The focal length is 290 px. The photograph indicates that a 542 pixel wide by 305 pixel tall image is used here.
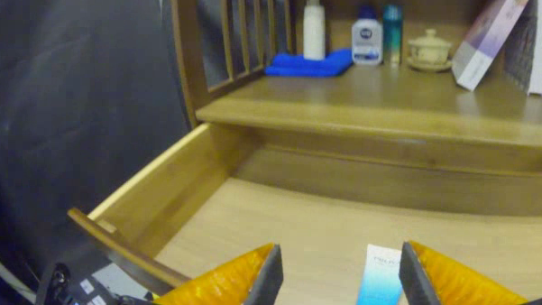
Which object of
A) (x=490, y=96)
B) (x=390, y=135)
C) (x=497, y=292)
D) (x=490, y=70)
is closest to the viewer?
(x=497, y=292)

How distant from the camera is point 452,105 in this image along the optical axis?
1.010 feet

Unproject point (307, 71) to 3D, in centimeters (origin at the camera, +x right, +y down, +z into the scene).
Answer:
(6.0, -16.4, 49.6)

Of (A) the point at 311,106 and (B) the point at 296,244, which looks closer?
(B) the point at 296,244

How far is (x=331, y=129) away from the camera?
302mm

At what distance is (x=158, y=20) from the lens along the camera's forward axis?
1.05 meters

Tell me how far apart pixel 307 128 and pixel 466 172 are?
244 mm

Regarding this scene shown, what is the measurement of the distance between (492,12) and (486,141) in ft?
0.89

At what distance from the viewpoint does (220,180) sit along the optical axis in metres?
0.42

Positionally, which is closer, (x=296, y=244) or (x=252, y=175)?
(x=296, y=244)

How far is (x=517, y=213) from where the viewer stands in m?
0.25

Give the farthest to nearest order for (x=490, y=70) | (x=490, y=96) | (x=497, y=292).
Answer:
(x=490, y=70), (x=490, y=96), (x=497, y=292)

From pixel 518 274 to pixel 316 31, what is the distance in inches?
23.49

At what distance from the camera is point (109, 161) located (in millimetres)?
1126

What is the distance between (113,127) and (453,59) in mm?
1221

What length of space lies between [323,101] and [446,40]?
13.19 inches

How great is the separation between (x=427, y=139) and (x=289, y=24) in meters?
0.48

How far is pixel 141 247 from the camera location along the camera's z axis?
0.30 meters

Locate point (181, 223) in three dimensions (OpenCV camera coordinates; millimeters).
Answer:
(-121, 105, 357)

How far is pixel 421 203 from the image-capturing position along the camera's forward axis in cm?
32.0

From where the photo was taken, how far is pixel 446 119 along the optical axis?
27.5cm

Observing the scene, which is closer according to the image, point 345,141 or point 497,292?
point 497,292

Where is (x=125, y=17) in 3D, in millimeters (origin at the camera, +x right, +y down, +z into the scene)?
(-640, -583, 944)
